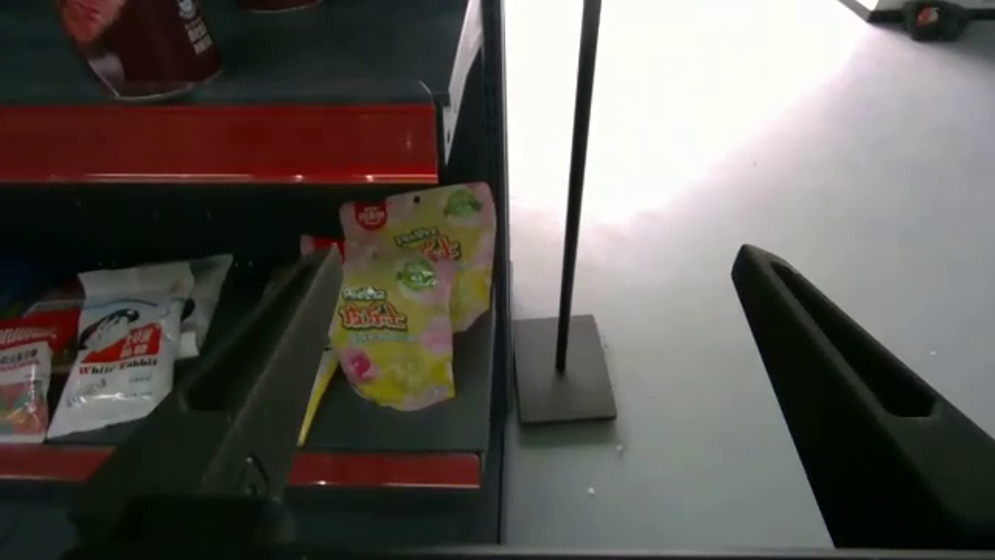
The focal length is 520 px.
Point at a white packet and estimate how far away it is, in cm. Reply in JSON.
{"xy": [118, 383], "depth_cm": 61.0}
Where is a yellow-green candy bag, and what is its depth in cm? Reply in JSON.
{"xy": [392, 329], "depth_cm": 53.7}
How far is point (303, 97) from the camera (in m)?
0.267
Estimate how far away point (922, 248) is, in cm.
156.6
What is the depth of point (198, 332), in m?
0.671
